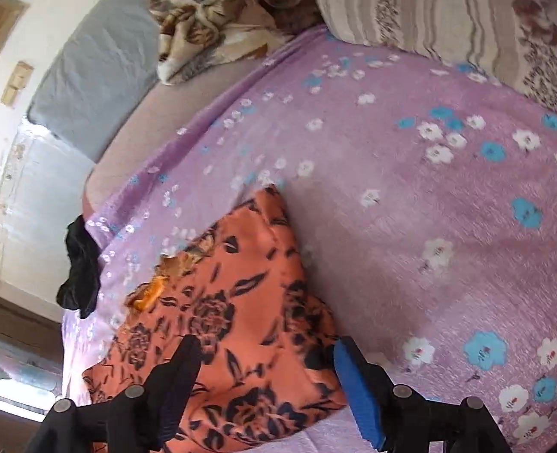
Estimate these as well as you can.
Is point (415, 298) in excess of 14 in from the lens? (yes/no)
No.
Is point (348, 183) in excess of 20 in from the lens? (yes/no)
No.
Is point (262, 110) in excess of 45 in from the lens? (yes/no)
No.
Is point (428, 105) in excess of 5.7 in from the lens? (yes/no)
Yes.
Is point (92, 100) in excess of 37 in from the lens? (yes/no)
No.
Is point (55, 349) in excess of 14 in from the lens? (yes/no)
Yes.
